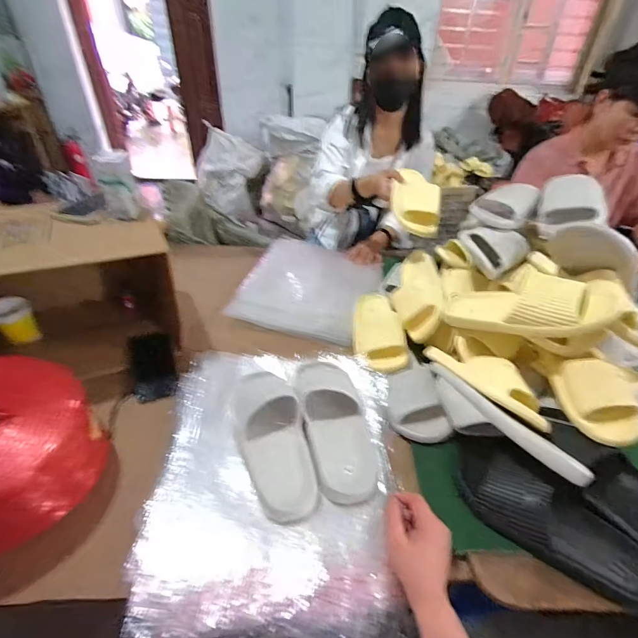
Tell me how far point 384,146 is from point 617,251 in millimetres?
887

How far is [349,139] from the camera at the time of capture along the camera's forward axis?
1.24 m

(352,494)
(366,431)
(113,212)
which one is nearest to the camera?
(352,494)

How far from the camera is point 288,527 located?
477mm

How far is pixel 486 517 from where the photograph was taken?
1.669ft

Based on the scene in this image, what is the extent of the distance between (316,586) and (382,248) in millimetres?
1009

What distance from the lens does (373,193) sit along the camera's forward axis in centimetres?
104.0

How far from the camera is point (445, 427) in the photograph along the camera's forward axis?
59.4cm

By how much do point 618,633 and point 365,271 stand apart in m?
1.11

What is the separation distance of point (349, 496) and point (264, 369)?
0.944 ft

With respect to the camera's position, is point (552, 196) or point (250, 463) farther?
point (552, 196)

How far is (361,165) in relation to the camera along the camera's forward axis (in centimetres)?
126.2

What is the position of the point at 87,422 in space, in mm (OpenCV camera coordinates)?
(-332, 148, 523)

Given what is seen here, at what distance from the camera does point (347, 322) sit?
2.929 feet

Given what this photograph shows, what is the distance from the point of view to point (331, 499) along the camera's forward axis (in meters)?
0.50

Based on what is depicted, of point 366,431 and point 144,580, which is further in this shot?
point 366,431

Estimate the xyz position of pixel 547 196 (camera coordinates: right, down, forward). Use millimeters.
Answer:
(478, -254, 761)

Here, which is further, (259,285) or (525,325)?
(259,285)

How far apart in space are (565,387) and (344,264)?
2.135ft

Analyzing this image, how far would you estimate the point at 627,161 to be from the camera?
1.26 m

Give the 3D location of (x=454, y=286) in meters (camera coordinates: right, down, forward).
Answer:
(0.291, -0.068, 0.779)

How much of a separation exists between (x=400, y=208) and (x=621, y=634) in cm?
117.8

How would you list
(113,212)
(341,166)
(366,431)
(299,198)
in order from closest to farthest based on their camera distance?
(366,431) → (113,212) → (341,166) → (299,198)
